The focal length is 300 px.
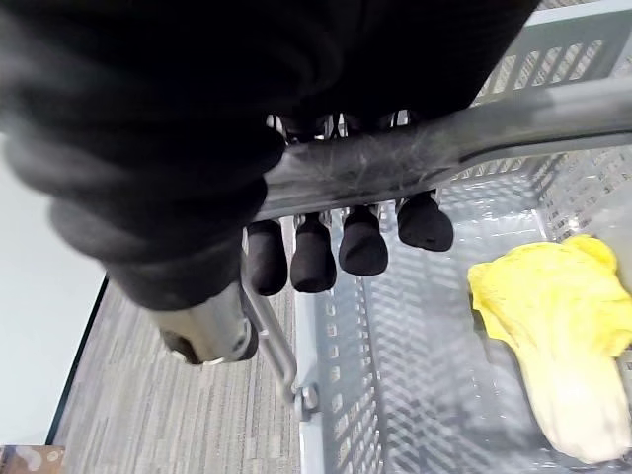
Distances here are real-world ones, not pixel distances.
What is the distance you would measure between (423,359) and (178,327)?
1.084 feet

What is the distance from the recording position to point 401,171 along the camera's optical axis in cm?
8.3

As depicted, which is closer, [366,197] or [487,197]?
[366,197]

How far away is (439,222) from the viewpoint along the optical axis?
4.08 inches

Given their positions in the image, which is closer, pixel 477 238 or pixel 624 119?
pixel 624 119

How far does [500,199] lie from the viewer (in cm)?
35.9

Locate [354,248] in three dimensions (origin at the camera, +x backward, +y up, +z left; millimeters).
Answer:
(-114, 0, -18)

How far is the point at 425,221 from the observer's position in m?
0.103

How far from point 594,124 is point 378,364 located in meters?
0.323

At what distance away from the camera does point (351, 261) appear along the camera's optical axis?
115 millimetres

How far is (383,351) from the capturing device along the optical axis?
0.351 metres

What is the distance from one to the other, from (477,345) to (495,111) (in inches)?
12.64

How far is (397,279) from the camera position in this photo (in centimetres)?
37.2

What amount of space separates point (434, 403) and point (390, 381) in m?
0.048

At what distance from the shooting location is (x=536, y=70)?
24.0 cm

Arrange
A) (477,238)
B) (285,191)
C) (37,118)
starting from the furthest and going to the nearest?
1. (477,238)
2. (285,191)
3. (37,118)

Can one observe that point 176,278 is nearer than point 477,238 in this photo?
Yes

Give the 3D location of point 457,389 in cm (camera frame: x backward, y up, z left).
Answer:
(-32.0, -15.2, -16.1)

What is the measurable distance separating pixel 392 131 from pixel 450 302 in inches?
12.43

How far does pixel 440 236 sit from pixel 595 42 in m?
0.257

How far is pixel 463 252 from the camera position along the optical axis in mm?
356

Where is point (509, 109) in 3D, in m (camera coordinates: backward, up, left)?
(-0.073, 0.035, -0.050)

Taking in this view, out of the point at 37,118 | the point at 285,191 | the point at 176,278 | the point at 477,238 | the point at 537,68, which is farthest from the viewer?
the point at 477,238
